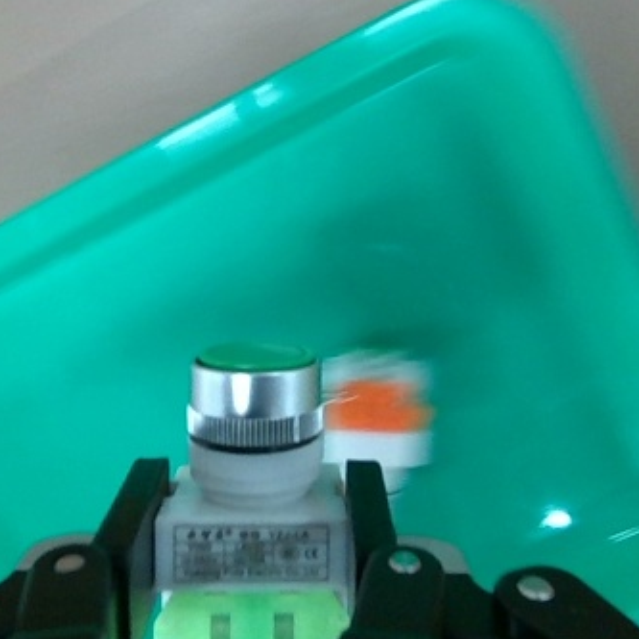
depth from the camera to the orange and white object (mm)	268
